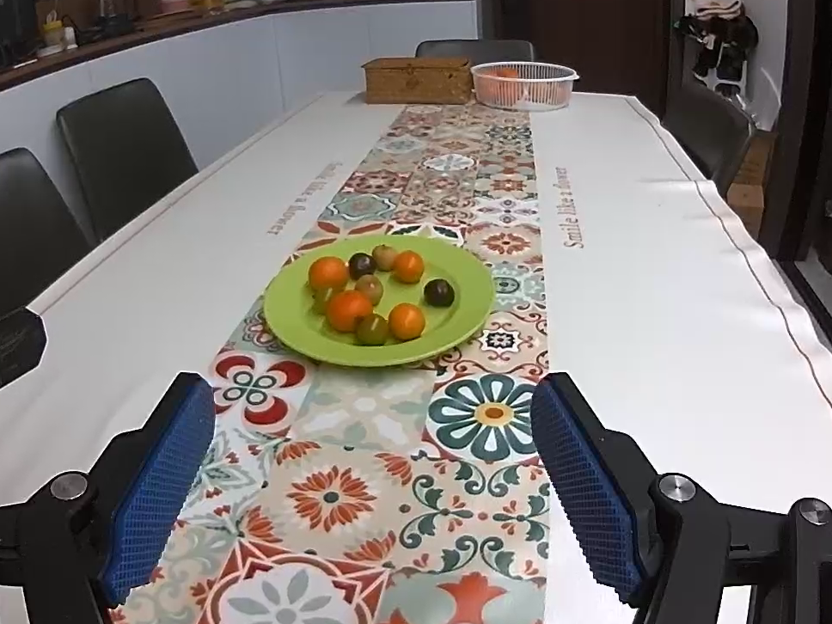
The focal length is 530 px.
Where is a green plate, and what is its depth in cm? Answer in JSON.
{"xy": [461, 310], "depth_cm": 47.3}
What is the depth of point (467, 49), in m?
1.48
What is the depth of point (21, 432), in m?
0.36
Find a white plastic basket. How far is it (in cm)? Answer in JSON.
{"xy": [525, 82], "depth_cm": 112.2}
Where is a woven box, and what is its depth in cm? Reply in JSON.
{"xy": [418, 81], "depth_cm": 123.9}
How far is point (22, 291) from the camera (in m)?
0.86
